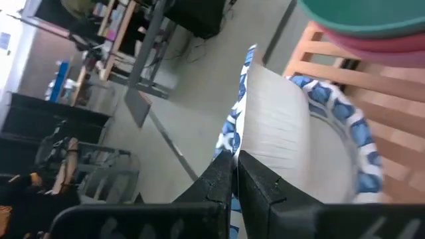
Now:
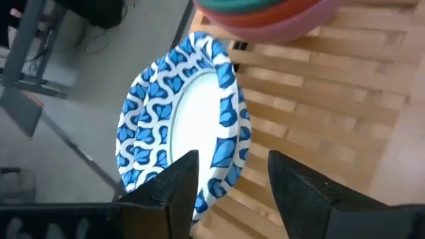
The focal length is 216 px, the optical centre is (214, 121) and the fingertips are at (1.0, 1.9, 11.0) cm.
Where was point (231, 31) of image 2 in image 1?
[353, 54]
